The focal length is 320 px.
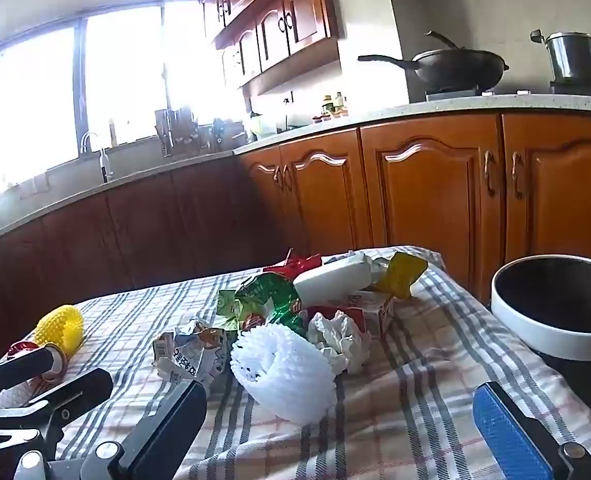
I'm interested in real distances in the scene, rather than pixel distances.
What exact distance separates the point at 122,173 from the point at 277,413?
1965 millimetres

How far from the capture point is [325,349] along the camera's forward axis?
0.833 ft

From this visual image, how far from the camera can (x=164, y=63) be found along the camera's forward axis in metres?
2.021

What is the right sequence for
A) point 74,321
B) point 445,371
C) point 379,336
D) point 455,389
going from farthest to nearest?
point 74,321 → point 379,336 → point 445,371 → point 455,389

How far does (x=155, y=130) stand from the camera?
1.905 metres

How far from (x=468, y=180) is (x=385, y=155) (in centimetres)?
27.4

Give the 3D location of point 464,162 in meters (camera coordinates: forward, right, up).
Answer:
(0.717, 0.418, 0.210)

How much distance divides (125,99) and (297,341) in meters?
2.311

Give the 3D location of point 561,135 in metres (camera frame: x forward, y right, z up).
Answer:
(0.491, 0.555, 0.258)

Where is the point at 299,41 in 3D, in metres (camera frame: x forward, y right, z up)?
(1.440, -0.013, 1.041)

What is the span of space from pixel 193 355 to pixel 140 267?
4.557ft

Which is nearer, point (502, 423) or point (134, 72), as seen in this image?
point (502, 423)

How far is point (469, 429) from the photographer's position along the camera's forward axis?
0.535 feet

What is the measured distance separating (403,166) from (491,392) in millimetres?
877

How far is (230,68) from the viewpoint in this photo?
80.48 inches

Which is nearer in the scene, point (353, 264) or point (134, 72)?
point (353, 264)

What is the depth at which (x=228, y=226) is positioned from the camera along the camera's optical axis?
1.711 meters

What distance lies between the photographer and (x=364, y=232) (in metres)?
1.085

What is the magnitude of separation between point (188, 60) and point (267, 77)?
30.03 inches

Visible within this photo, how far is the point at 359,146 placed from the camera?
0.991 metres

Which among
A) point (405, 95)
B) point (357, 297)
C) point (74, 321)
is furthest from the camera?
point (405, 95)

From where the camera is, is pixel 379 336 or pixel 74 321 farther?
pixel 74 321

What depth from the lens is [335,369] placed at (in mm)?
247
